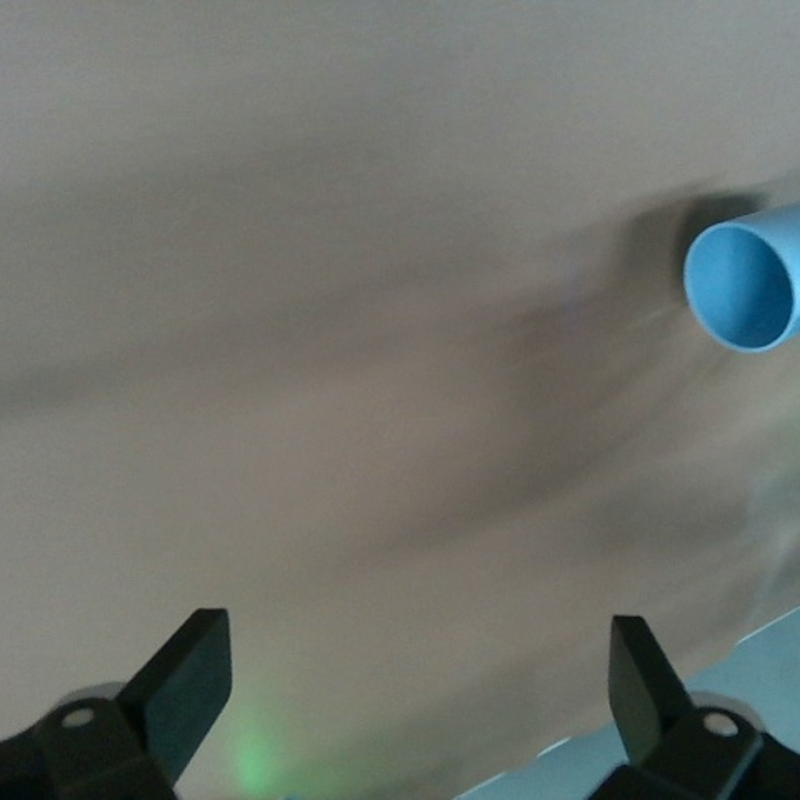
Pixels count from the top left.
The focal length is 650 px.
Q: Ignoring left-right and up-down, how far ahead of the fingers along the gripper's pointing direction is the light-blue cup near (765, 274)?
A: 25.8 cm
Q: Given the wrist camera frame, should the end effector be moved up or down to point directly at the light-blue cup near (765, 274)?
A: up
Q: Does the end effector need a leftward or rightward shift to align with the light-blue cup near (765, 274)?
A: right
